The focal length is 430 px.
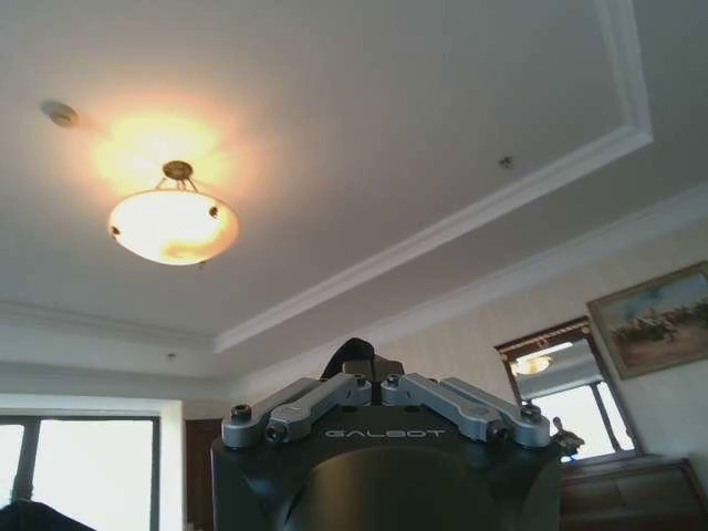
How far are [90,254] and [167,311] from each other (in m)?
0.987

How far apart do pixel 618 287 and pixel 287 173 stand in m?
2.547

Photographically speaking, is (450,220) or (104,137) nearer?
(104,137)

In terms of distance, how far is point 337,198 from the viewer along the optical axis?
258.8 cm

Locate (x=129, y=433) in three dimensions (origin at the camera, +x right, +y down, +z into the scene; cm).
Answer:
(-261.9, 197.4, 514.1)

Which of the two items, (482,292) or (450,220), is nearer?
(450,220)

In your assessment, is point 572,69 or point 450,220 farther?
point 450,220

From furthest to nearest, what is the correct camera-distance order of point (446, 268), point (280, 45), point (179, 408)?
point (179, 408), point (446, 268), point (280, 45)

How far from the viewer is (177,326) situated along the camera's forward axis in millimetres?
3841

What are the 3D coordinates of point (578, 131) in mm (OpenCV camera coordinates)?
(1282, -769, 2413)

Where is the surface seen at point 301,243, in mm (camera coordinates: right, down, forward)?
(-325, -166, 2970)

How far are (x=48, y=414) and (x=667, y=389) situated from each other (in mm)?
5631

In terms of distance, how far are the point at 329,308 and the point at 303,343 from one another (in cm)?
92.6

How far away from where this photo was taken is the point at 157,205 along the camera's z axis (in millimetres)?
1788

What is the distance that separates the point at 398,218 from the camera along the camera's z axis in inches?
113.75

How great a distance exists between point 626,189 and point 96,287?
3652mm

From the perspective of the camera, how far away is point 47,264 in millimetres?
2670

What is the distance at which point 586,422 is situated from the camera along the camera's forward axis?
303.6 centimetres

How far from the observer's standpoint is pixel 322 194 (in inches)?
99.19

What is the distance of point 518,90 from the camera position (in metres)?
2.064

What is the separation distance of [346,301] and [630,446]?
7.369ft

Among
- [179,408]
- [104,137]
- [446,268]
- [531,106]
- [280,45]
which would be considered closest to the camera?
[280,45]

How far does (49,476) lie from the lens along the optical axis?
438.3 cm
